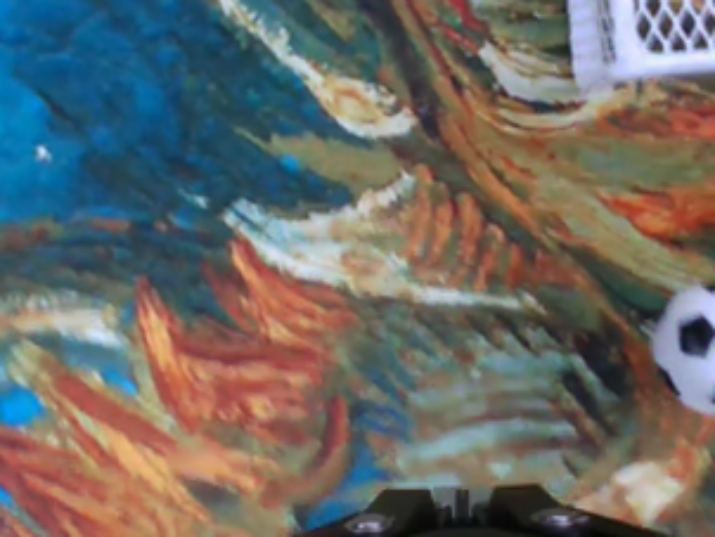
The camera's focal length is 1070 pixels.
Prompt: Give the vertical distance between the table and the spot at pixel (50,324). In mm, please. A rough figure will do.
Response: 0 mm

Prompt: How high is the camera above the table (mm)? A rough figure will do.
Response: 294 mm

